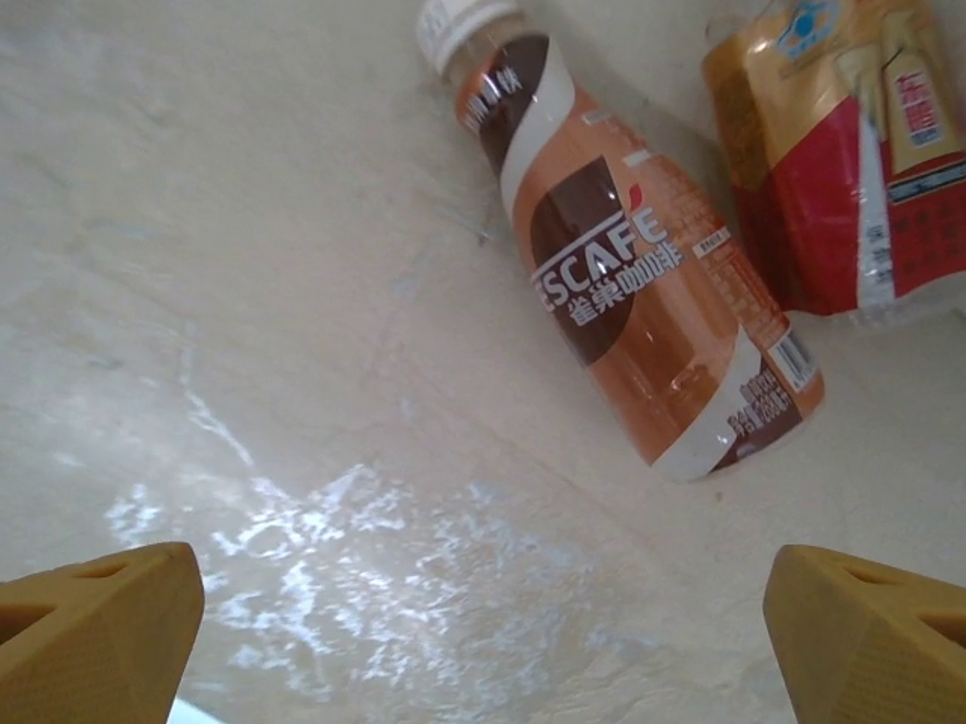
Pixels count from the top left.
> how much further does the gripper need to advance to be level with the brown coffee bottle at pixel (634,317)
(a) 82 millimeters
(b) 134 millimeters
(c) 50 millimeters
(a) 82 millimeters
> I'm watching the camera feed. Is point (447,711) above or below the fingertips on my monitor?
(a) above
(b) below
(b) below
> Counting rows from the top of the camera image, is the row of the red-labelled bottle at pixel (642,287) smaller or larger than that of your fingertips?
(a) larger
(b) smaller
(b) smaller
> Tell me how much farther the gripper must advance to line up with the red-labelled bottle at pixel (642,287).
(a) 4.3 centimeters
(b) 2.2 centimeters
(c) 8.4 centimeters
(c) 8.4 centimeters
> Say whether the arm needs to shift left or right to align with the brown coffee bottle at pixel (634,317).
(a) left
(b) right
(b) right
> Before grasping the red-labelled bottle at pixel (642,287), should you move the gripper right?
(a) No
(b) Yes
(b) Yes
